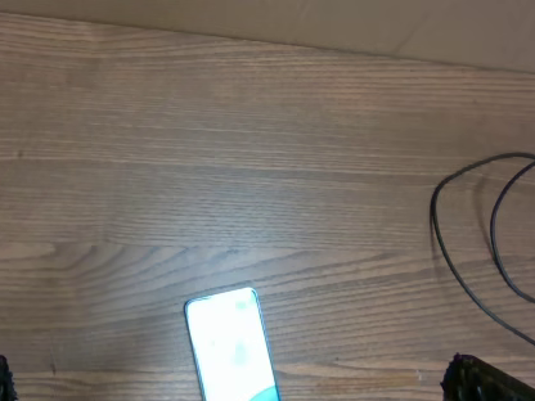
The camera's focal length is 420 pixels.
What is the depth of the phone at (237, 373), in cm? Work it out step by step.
True size ≈ 7.6 cm
Endpoints: (199, 382), (272, 366)
Apparent size = √((272 − 199)² + (382 − 366)²) = 75 px
Depth = focal length × true size ÷ apparent size = 420 × 7.6 ÷ 75 = 42.6 cm
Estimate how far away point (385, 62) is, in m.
0.536
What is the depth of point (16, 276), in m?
0.405
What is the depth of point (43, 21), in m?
0.462
